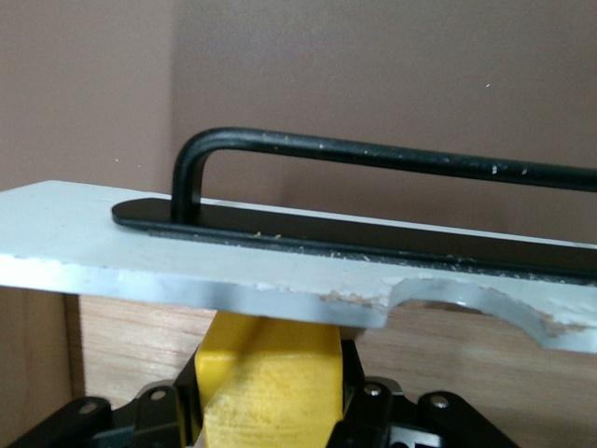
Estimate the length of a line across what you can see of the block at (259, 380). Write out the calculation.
Real span ≈ 5.0 cm
Opposite edges: (196, 380), (342, 380)
Span in pixels = 342 − 196 = 146 px
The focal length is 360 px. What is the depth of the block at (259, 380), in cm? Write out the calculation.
Depth = focal length × real span ÷ span in pixels = 360 × 5.0 ÷ 146 = 12.3 cm
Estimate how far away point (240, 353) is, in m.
0.120
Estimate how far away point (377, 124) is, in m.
0.251
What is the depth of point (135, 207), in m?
0.118
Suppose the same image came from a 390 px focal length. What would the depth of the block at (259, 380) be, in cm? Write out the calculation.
Depth = focal length × real span ÷ span in pixels = 390 × 5.0 ÷ 146 = 13.4 cm
